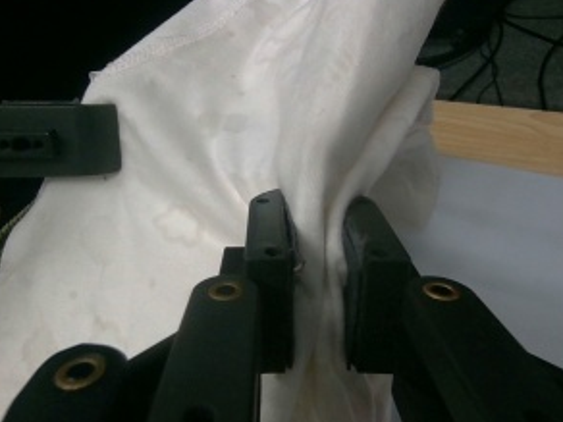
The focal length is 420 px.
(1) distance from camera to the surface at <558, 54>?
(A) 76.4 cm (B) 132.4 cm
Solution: B
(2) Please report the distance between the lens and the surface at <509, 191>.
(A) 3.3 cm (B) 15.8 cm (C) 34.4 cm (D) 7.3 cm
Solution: C
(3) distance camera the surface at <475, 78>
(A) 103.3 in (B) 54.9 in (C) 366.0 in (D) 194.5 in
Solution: B
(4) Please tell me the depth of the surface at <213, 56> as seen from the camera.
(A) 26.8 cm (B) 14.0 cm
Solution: B
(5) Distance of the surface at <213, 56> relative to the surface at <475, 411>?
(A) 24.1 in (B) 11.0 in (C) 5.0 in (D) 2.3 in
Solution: C
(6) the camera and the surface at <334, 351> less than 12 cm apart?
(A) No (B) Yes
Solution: B
